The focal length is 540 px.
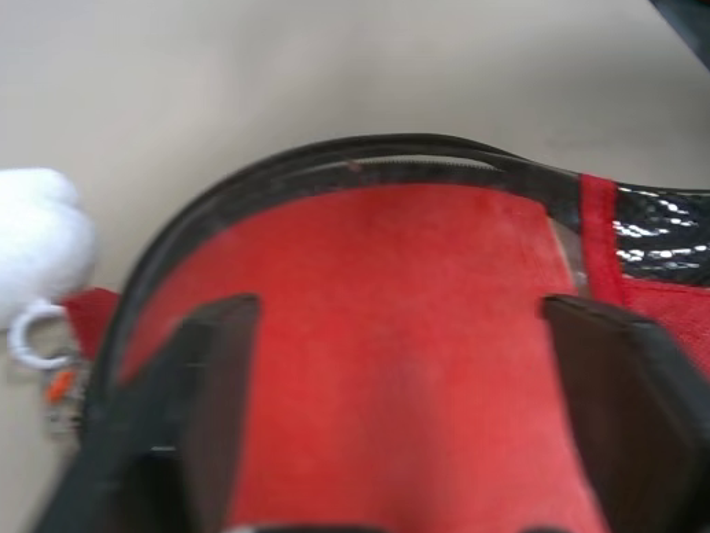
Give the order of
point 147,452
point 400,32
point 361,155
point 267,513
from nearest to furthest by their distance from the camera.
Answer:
1. point 147,452
2. point 267,513
3. point 361,155
4. point 400,32

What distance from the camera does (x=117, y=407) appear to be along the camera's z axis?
0.066 metres

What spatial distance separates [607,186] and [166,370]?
180 mm

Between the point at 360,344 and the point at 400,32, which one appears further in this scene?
the point at 400,32

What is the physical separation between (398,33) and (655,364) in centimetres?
29.0

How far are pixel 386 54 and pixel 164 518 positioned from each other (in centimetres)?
28.6

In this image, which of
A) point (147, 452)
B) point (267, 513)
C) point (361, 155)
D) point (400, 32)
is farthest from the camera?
point (400, 32)

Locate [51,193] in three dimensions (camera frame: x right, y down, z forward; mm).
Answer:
(-113, -27, 200)

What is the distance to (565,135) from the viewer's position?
0.257 meters

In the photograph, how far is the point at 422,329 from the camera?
7.15 inches

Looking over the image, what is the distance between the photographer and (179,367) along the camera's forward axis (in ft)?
0.231

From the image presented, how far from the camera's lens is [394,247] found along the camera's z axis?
0.653ft

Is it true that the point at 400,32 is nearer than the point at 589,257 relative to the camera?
No

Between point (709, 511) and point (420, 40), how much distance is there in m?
0.297

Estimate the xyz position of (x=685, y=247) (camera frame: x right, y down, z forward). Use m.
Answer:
(0.119, -0.007, 0.192)

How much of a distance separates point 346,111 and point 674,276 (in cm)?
16.5

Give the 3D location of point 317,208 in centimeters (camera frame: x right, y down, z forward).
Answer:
(-1.4, -2.2, 20.6)

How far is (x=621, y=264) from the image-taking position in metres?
0.191

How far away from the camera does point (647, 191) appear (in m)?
0.198

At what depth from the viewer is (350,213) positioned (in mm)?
205

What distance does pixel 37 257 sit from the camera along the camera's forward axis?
0.185 meters

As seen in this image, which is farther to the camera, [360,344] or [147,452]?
[360,344]

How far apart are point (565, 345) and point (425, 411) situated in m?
0.073
